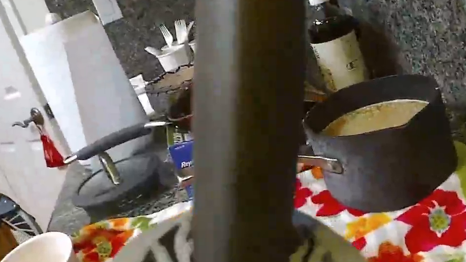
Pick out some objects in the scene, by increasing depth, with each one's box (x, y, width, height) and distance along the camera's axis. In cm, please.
- black cooking pot: [303, 75, 154, 137], 45.4 cm
- paper towel roll: [21, 11, 130, 148], 84.9 cm

